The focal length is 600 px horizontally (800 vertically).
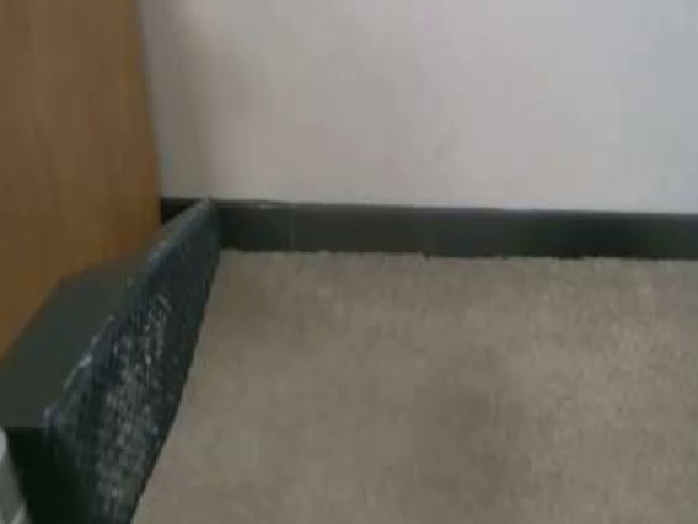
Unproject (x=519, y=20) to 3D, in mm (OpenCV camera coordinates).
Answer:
(190, -203, 638)

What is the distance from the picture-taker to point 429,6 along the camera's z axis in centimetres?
63.8

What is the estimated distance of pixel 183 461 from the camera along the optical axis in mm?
575

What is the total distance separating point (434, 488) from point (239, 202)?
1.194ft

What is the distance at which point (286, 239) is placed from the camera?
76.8 centimetres

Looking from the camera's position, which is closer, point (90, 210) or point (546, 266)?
point (90, 210)

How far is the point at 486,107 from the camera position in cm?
68.6

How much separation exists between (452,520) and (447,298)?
23.2 cm

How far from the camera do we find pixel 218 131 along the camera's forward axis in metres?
0.721

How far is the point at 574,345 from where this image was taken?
2.152ft

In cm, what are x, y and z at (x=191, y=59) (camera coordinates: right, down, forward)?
(-17.6, -17.2, 68.4)

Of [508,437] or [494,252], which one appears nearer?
[508,437]

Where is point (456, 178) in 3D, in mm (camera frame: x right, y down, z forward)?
(135, -78, 730)

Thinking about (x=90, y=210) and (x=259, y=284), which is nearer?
(x=90, y=210)

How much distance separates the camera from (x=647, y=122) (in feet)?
2.232

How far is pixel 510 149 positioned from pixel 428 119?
106 millimetres

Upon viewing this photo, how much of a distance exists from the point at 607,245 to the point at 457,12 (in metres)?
0.308

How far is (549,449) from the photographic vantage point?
57.2 centimetres

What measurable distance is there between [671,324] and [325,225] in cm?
42.8

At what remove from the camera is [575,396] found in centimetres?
60.8

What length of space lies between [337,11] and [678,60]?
398 millimetres
